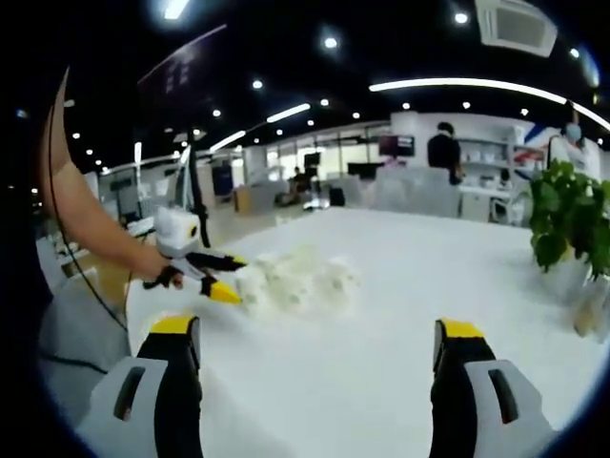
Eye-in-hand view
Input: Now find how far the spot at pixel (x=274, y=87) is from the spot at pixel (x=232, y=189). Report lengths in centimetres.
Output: 335.9
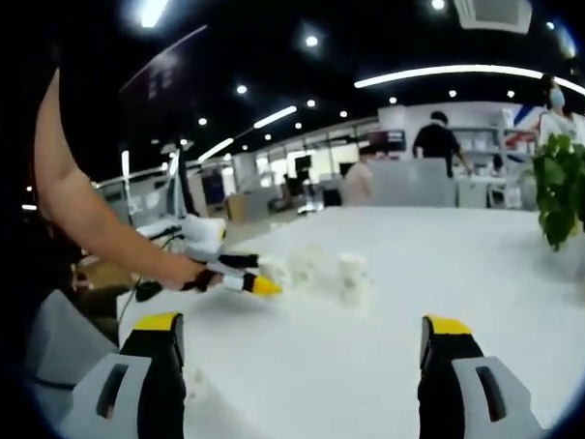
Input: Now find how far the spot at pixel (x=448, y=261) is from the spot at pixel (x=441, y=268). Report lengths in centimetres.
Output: 4.2
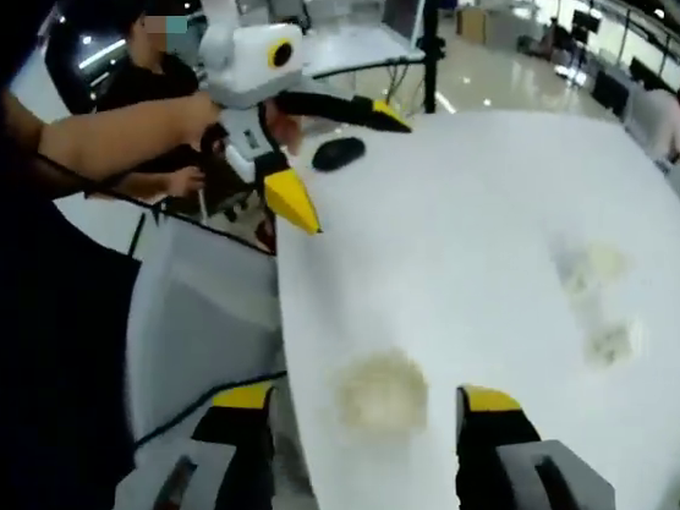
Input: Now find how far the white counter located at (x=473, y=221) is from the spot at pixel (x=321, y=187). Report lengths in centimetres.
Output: 25.1
